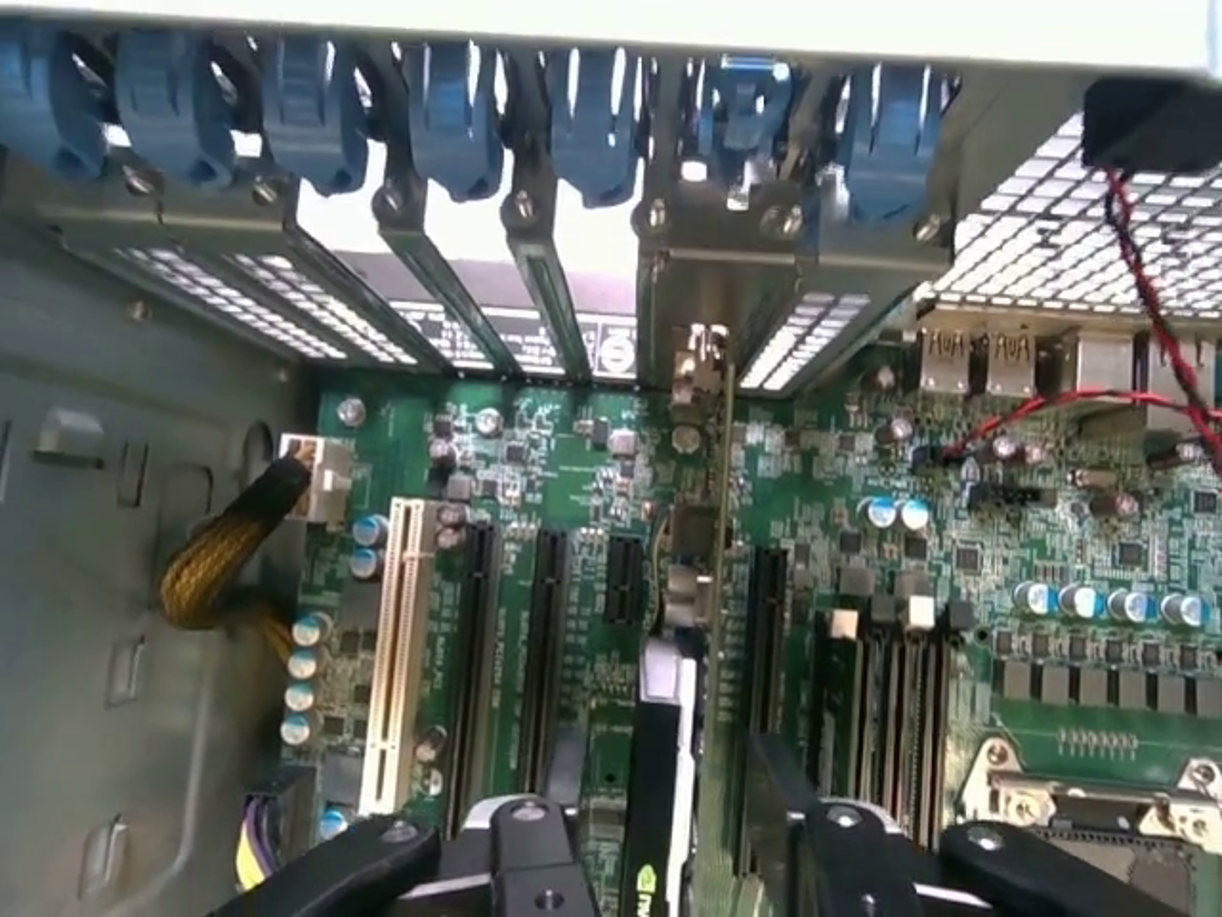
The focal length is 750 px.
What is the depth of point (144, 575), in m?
0.165
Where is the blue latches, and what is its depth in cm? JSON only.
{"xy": [451, 104], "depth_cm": 10.0}
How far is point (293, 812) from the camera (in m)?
0.200
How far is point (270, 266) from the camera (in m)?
0.136
